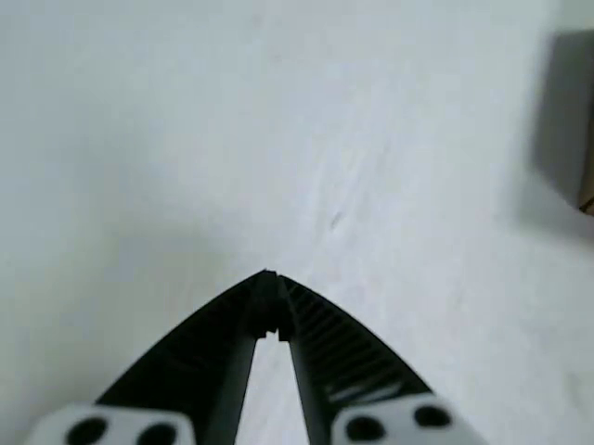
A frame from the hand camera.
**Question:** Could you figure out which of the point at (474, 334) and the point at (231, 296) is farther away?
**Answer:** The point at (474, 334).

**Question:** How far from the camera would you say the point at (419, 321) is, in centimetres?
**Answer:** 20.0 centimeters.

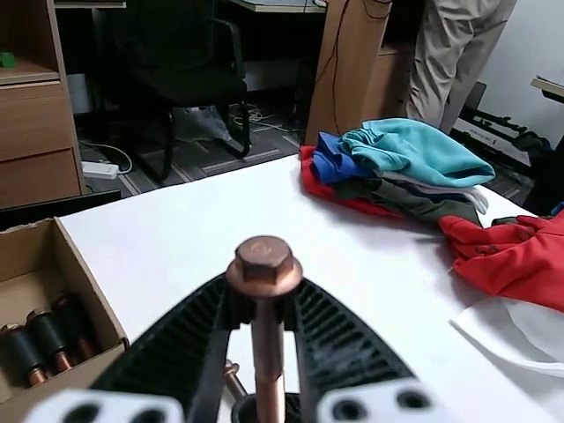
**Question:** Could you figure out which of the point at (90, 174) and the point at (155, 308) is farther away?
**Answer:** The point at (90, 174).

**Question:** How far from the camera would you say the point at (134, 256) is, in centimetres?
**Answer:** 35.9 centimeters.

